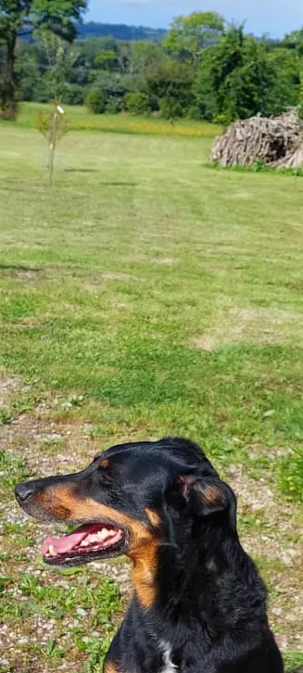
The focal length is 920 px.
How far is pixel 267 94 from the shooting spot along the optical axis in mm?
54575

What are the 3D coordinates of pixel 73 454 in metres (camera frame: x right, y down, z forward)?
(-0.61, 0.93, 7.23)

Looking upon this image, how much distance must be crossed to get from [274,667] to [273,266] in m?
14.3

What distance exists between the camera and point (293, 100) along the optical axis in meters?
52.5

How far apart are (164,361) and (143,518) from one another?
7173mm

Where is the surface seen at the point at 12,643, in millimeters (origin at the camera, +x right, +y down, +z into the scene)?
(-715, 1563, 4593)

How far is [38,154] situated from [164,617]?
36.0 m

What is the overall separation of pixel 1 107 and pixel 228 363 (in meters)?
54.0

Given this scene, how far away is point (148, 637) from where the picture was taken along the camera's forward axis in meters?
2.90

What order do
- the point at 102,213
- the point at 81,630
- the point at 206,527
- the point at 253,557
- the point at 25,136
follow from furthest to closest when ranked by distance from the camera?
1. the point at 25,136
2. the point at 102,213
3. the point at 253,557
4. the point at 81,630
5. the point at 206,527

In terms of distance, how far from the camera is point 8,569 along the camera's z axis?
5.37 meters

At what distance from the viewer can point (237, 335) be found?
38.2ft

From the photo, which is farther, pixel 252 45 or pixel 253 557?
pixel 252 45

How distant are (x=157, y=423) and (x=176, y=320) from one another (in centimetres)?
422

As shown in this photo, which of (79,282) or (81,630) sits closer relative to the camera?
(81,630)

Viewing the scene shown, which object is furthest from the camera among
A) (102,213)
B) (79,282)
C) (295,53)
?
(295,53)

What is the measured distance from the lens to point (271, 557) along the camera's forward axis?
575 centimetres

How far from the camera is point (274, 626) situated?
4931 mm

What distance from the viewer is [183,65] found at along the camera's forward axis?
73.9 m

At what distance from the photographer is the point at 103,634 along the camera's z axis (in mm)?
4714

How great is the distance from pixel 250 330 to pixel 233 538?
904cm

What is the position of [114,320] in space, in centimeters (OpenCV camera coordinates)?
(-46, -19, 1186)

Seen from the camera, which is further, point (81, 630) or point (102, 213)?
point (102, 213)
